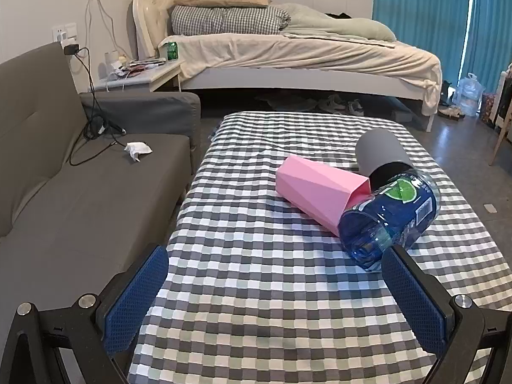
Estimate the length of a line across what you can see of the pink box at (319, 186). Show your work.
Physical size ≈ 5.6 cm
Opposite edges: (303, 211), (334, 167)
Apparent size = √((334 − 303)² + (211 − 167)²) = 54 px
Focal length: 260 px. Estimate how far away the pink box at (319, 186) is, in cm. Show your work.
Distance = focal length × physical size ÷ apparent size = 260 × 5.6 ÷ 54 = 27.0 cm
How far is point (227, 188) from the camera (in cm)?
32.6
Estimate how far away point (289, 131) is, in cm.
47.2
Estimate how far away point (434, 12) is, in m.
2.486
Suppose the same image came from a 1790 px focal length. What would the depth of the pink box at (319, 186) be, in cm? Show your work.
Distance = focal length × physical size ÷ apparent size = 1790 × 5.6 ÷ 54 = 185.6 cm
